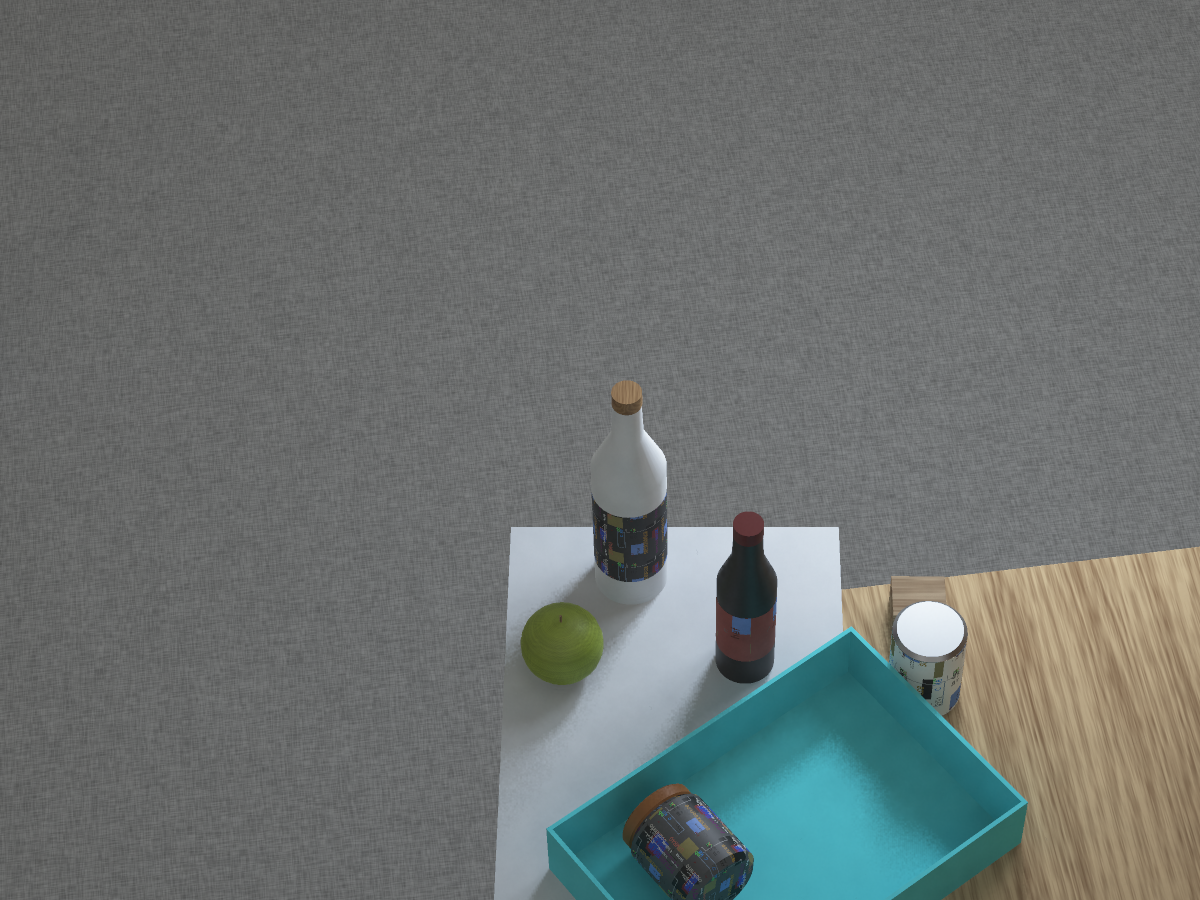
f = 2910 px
Q: Roughly how far is the bottle at (746, 605) from the jar at (687, 847) in the actual scene?
A: 0.8 ft
Q: depth of the can at (930, 651)
A: 9.3 ft
Q: camera to the jar at (687, 847) distance pls
A: 9.0 ft
Q: Can you tell me which is farther away, the bottle at (746, 605) or the surface at (1123, 29)?
A: The surface at (1123, 29)
Q: Please determine how far apart the surface at (697, 833) and the can at (930, 651) are.
A: 1.0 ft
Q: Please determine whether the surface at (530, 660) is closer to the camera than the surface at (1071, 290).
A: Yes
